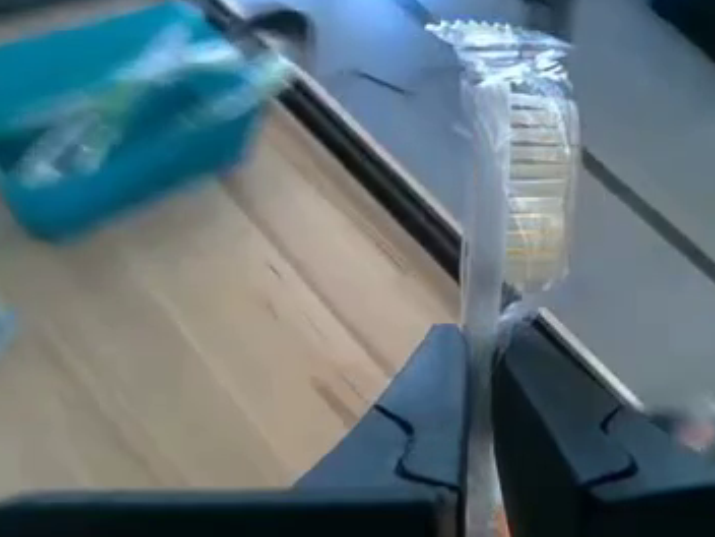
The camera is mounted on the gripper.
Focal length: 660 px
The point at (13, 182) is it farther from camera than the point at (437, 297)? Answer: Nope
The point at (289, 495) is it farther from camera than the point at (13, 387)? Answer: Nope
The point at (116, 86) is it farther from camera than the point at (15, 493)? Answer: Yep
Let me check the distance from the point at (13, 182) to the point at (289, 495). Measure in metres. Answer: Roughly 0.410 m in a straight line.
What depth would a depth sensor at the camera report for the point at (92, 295) in metres? Answer: The camera is 0.431 m from the point at (92, 295).
Taking depth into account, what's the distance between the point at (92, 295) and the point at (116, 86) in metres? Answer: Around 0.142 m.
What's the spatial distance between the point at (15, 493) and the point at (437, 297) in metres? Answer: They're about 0.282 m apart.
